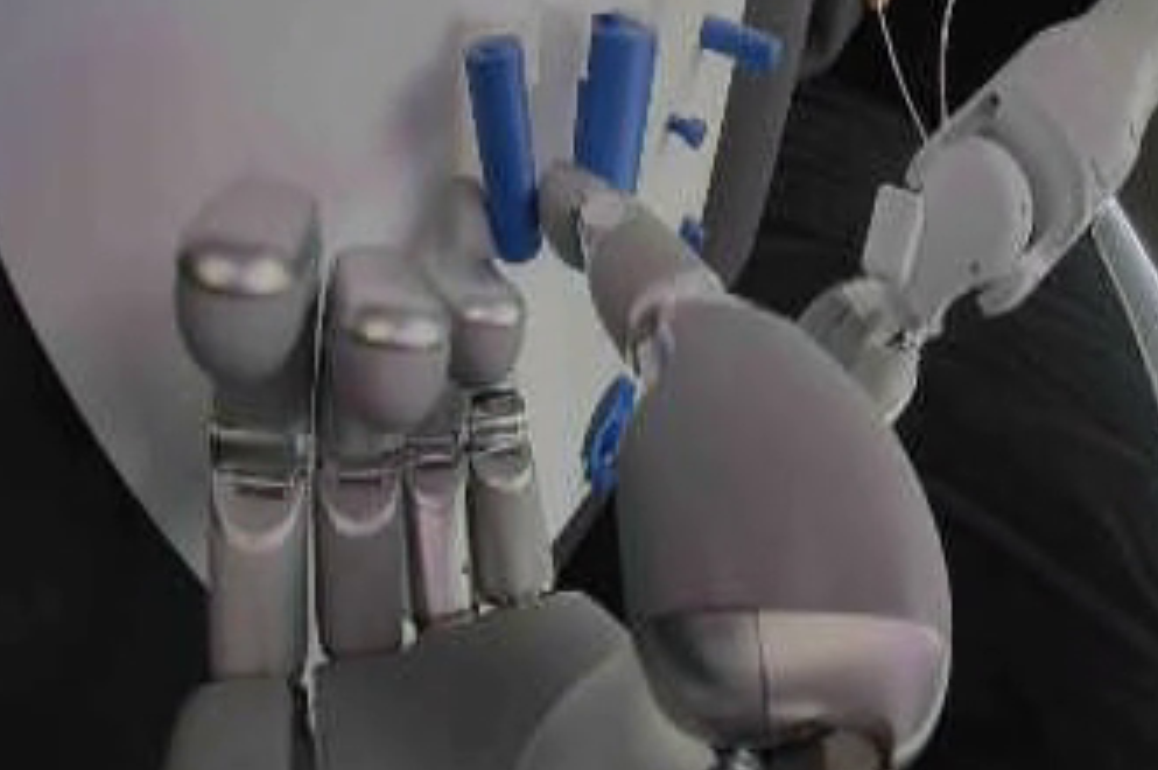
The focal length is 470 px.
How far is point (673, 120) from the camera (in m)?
0.238
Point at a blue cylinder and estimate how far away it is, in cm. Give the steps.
Pixel: (613, 103)
Endpoints: (577, 96), (650, 107)
Size in pixels = sqrt((650 - 577)**2 + (107 - 96)**2) = 74 px
Real size ~ 2.5 cm
Depth = focal length * real size / size in pixels = 470 * 2.5 / 74 = 15.9 cm
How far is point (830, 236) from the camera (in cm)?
139.8
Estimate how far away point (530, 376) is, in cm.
22.2
